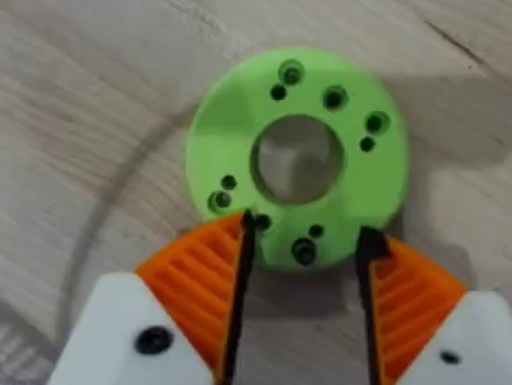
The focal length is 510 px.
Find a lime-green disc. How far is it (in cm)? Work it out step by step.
Pixel: (293, 82)
Endpoints: (215, 87), (385, 225)
Apparent span = √((385 − 215)² + (225 − 87)²) = 219 px
Physical span ≈ 8.7 cm
Distance from the camera = focal length × physical span ÷ apparent span = 510 × 8.7 ÷ 219 = 20.3 cm
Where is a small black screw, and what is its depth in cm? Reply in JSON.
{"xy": [153, 342], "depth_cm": 13.4}
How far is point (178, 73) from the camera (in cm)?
21.3
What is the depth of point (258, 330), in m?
0.229
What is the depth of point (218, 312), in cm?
15.4
